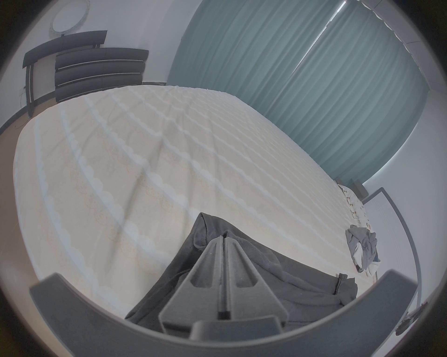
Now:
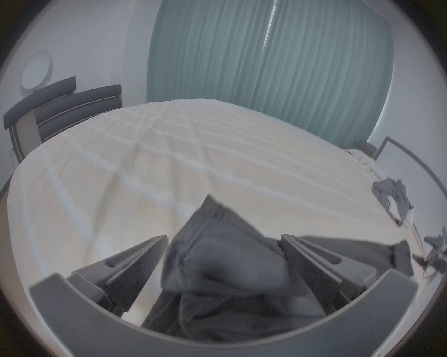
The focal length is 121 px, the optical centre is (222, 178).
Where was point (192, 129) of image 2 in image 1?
[210, 134]
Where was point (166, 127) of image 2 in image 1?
[187, 125]
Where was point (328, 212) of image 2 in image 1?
[294, 241]
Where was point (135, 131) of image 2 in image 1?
[159, 122]
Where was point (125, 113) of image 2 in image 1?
[150, 92]
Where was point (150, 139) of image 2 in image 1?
[173, 137]
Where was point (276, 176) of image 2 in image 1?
[265, 200]
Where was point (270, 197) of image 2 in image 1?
[254, 217]
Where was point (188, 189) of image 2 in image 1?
[199, 197]
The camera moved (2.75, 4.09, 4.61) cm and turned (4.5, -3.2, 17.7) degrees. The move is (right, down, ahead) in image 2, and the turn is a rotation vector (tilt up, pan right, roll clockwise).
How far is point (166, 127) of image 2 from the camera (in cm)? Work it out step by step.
In image 1: (187, 125)
Lens distortion: too large to triangulate
Depth by eye ≈ 27.0 cm
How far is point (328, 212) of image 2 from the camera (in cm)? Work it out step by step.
In image 1: (294, 241)
Lens distortion: too large to triangulate
Depth by eye ≈ 16.1 cm
